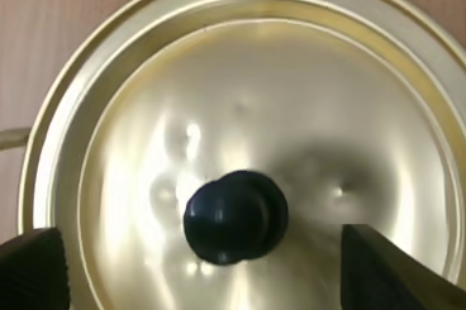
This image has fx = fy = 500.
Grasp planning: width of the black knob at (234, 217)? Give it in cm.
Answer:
It's about 3.2 centimeters across.
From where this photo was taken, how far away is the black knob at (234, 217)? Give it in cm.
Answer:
About 13.4 centimeters from the camera.
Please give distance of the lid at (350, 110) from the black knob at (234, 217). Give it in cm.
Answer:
Approximately 5.2 centimeters.
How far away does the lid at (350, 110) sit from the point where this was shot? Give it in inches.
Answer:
It's 6.2 inches away.
